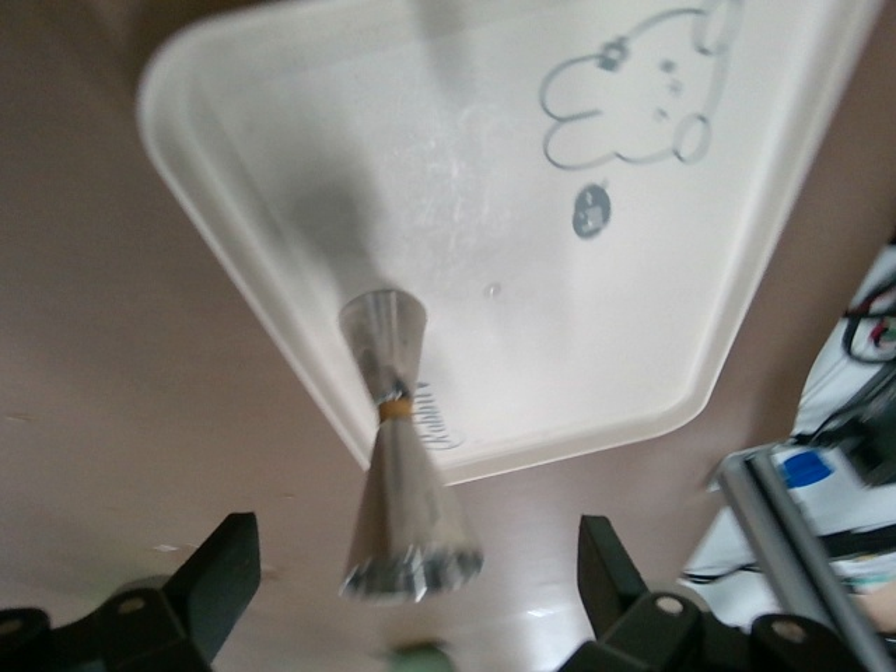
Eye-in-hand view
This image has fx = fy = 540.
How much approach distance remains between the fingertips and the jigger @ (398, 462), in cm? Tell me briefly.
2.6 cm or so.

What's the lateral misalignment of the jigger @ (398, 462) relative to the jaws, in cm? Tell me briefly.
Approximately 0.9 cm left.

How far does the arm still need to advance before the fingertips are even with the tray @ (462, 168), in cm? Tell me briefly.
About 4.2 cm, forward only.

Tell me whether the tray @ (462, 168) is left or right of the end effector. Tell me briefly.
The tray @ (462, 168)? right.

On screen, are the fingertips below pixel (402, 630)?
No.

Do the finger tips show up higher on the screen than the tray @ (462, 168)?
No.

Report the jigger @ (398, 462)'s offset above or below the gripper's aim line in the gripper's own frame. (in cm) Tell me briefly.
1.8 cm up in the wrist view.

